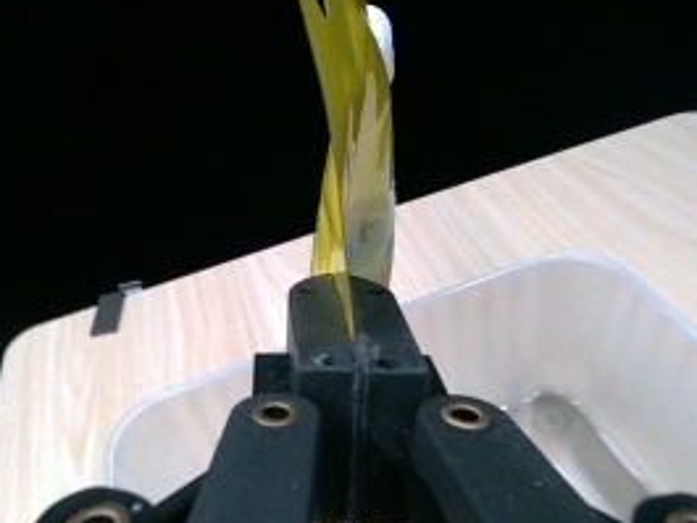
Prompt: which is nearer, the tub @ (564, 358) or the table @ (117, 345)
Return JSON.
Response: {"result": "tub"}

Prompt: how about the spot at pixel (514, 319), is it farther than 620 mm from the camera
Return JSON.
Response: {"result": false}

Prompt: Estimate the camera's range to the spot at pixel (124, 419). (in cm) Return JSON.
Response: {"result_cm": 24.0}

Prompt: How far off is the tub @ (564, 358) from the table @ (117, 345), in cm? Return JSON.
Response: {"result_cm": 29.8}

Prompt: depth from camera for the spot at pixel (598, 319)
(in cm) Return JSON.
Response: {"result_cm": 28.0}

